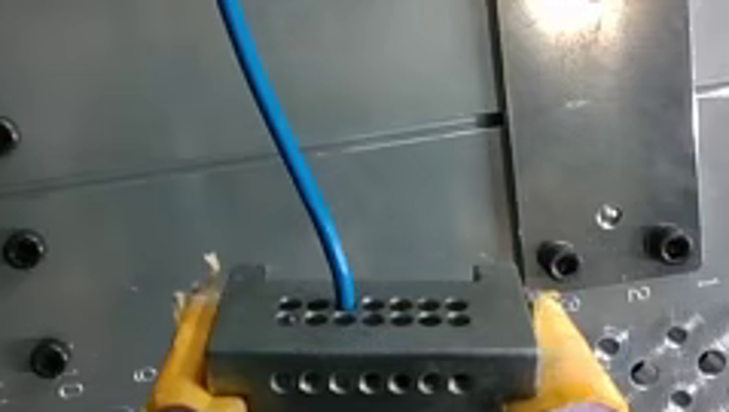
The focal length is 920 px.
Query: If I'm looking through this camera, how far away is the spot at pixel x=718, y=291?
Result: 26.4 centimeters.
Query: If I'm looking through this camera, how far away is the spot at pixel x=50, y=389?
Result: 25.0 centimeters.
Query: If I'm looking through this camera, how far away is the spot at pixel x=13, y=96?
Result: 23.1 centimeters.
Query: If I'm looking through this camera, how far away is the spot at pixel x=706, y=376?
Result: 27.0 centimeters.
Query: If I'm looking through this camera, how far away is the spot at pixel x=565, y=166?
Result: 24.7 centimeters.
Query: If I'm looking through this camera, how far away is the spot at pixel x=44, y=273?
Result: 24.2 centimeters.
Query: What's the distance between the spot at pixel x=718, y=291 and the spot at pixel x=50, y=389?
Result: 18.9 centimeters.
